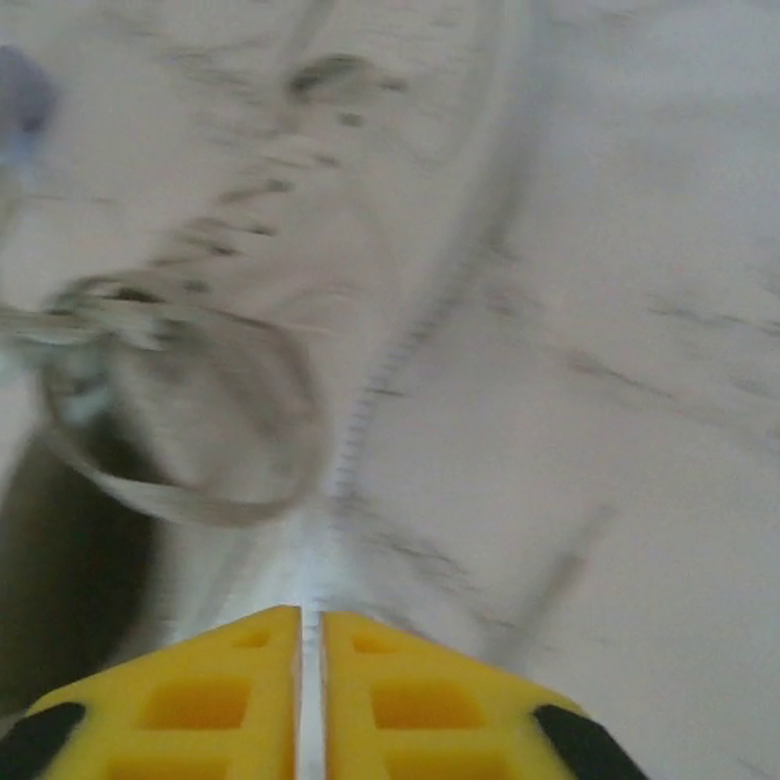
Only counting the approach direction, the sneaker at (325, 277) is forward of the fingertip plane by 9.1 cm.
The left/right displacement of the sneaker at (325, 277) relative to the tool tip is 0.3 cm right.
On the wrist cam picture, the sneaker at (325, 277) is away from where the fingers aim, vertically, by 3.1 cm up.
